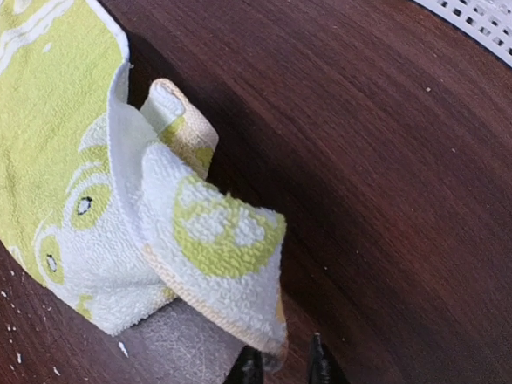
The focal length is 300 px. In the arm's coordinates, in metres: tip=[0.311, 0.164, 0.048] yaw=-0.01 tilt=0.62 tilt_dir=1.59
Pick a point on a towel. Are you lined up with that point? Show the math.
Towel: at (112, 218)
Spot straight below the gripper: (287, 331)
Offset right in the image ≈ -0.067 m
Offset up in the image ≈ 0.049 m
Image right, in the arm's axes = (cos(yaw), sin(yaw)) = (cos(-0.01), sin(-0.01)) = (1.000, -0.010)
Image up, in the arm's axes = (-sin(yaw), cos(yaw)) = (0.010, 1.000)
Move = offset right · image right + offset up · image up = -0.067 · (1.000, -0.010) + 0.049 · (0.010, 1.000) = (-0.067, 0.050) m
Goal = tip + move = (0.311, 0.164) + (-0.067, 0.050) = (0.244, 0.214) m
Length of the move = √((-0.067)² + 0.050²) = 0.084 m
Lined up (within 0.02 m)? 0.084 ≥ 0.02, so no
